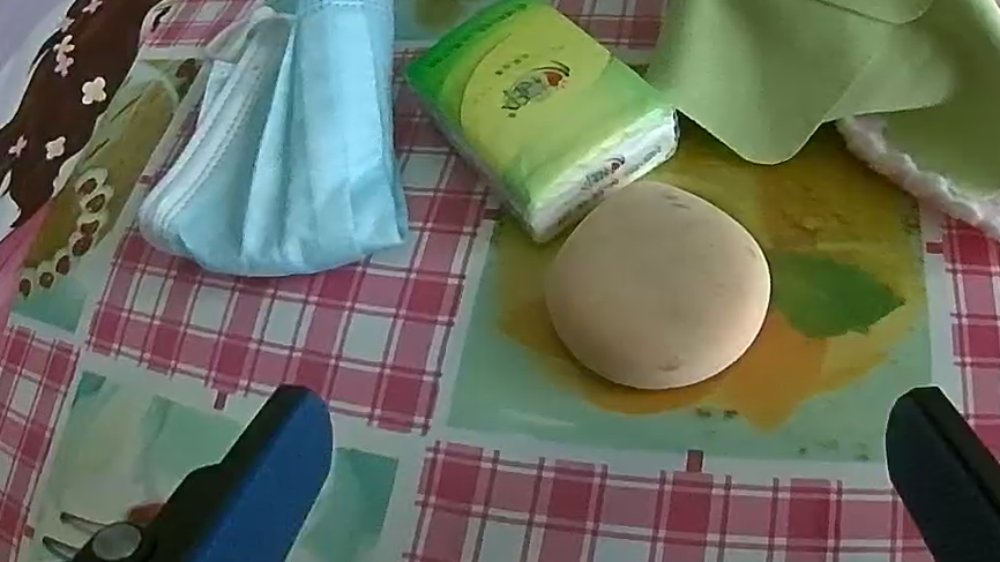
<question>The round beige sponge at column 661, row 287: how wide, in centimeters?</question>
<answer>4.8</answer>
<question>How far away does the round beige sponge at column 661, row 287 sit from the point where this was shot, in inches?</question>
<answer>6.1</answer>
